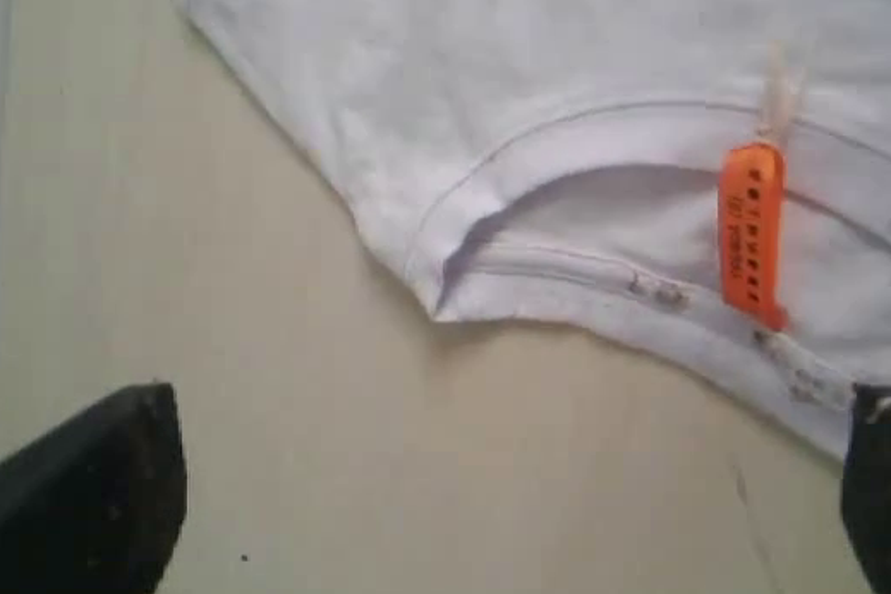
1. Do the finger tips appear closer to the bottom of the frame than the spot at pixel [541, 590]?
Nope.
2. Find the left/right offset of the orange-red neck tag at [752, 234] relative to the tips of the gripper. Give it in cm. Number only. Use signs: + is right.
6.0
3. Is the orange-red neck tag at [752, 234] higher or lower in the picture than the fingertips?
Higher.
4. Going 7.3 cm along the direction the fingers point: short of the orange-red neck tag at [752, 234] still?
Yep.
